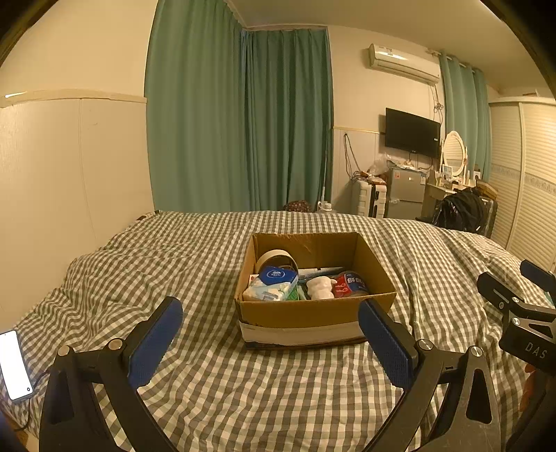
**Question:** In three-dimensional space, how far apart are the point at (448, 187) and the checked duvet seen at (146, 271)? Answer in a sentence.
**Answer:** I'd say 101.9in.

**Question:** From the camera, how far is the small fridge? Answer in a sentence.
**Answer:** The depth is 67.1in.

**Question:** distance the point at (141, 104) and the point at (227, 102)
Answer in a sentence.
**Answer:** That's roughly 45.0in.

